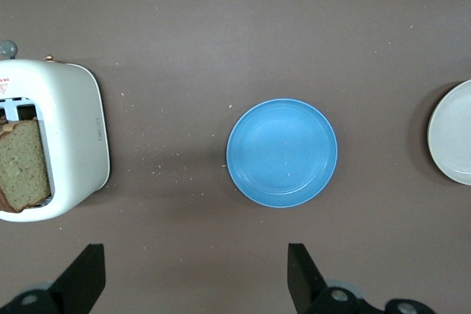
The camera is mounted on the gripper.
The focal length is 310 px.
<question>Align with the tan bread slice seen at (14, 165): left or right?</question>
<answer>Left</answer>
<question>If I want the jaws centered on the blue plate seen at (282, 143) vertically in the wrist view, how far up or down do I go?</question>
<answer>Up 7 millimetres</answer>
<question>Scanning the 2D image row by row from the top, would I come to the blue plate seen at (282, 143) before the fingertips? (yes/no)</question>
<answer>Yes</answer>
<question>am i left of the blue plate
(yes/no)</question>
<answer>Yes</answer>
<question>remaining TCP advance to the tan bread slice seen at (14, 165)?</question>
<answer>Roughly 206 millimetres</answer>
